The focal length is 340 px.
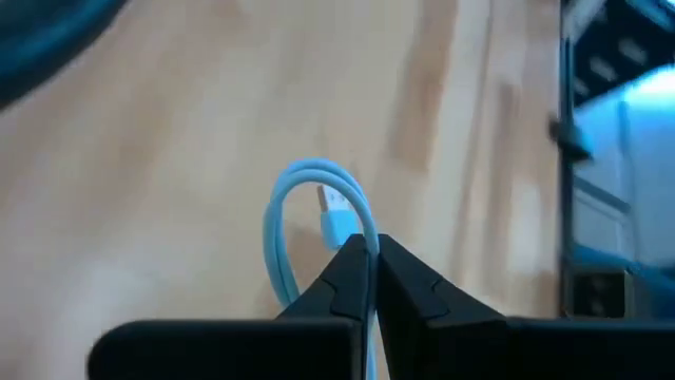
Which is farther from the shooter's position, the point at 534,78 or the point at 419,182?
the point at 534,78

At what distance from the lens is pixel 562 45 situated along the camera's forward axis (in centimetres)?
37.3

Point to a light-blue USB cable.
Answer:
(274, 228)

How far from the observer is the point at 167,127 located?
19.7 cm

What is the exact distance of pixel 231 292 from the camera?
187 mm

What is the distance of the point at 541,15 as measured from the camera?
37.3 centimetres

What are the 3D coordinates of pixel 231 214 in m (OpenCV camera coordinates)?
(-0.063, 0.012, 0.198)

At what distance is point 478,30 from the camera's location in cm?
32.4

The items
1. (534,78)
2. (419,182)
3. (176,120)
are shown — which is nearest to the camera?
(176,120)

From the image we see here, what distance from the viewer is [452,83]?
0.961ft

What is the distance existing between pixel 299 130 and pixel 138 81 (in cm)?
9.8

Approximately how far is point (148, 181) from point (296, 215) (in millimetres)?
85

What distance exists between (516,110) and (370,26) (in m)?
0.156

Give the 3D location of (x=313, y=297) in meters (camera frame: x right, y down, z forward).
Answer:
(-0.005, 0.020, 0.066)

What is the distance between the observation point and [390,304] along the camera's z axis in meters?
0.079

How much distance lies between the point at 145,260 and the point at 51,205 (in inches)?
2.02

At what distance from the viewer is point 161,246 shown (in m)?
0.181

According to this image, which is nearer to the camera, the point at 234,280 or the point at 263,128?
the point at 234,280
